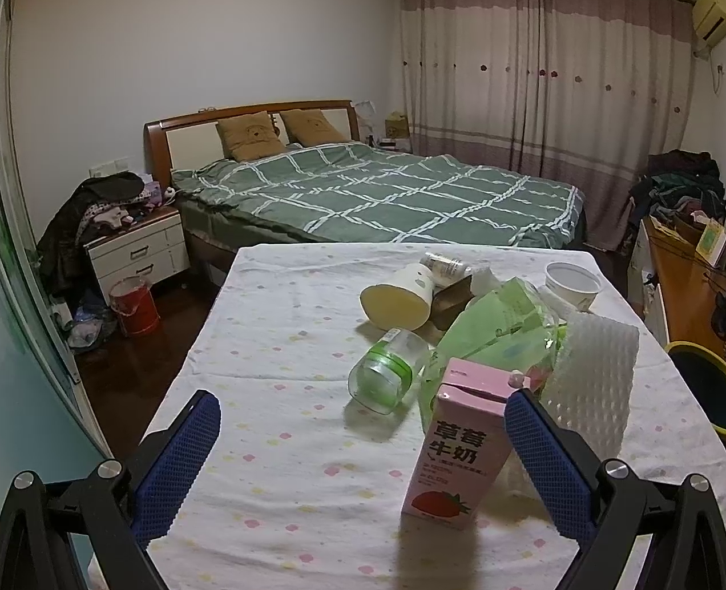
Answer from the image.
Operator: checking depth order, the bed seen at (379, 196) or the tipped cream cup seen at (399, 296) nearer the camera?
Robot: tipped cream cup
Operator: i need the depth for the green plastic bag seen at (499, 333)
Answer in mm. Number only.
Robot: 268
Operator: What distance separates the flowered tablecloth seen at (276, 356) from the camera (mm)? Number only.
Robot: 379
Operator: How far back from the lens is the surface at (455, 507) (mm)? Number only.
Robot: 197
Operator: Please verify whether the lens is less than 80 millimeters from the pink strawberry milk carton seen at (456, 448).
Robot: No
